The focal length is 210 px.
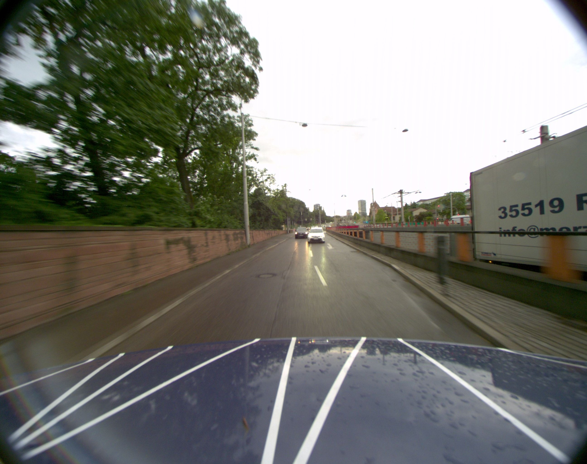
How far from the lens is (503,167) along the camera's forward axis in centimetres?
570

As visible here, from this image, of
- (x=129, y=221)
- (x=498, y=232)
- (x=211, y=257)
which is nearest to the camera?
(x=498, y=232)

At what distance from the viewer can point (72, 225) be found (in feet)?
17.4

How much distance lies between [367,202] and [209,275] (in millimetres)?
58000

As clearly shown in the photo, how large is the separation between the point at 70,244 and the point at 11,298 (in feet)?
3.84

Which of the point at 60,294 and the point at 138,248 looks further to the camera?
the point at 138,248

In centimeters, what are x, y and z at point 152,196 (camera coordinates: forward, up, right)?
(1004, 185, -690)

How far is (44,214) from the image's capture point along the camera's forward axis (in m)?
4.83

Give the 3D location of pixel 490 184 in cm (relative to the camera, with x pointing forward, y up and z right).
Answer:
(612, 146, 583)

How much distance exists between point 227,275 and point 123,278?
10.0ft

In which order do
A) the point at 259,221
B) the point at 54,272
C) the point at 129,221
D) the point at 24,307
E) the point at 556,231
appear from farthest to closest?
1. the point at 259,221
2. the point at 129,221
3. the point at 556,231
4. the point at 54,272
5. the point at 24,307

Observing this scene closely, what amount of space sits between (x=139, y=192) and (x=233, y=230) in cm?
815

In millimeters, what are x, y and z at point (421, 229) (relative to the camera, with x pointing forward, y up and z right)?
(24221, 527, 14900)

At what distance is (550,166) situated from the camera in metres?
4.61

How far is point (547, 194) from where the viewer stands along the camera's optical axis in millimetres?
4677

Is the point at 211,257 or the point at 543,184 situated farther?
the point at 211,257

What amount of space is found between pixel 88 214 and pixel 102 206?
1.31 metres

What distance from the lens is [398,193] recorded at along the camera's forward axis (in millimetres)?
39990

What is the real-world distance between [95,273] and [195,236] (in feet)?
15.2

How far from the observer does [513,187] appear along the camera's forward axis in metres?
5.44

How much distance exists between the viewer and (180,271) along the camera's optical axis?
24.8 feet

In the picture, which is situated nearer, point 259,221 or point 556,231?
point 556,231

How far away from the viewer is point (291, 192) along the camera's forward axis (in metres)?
39.3
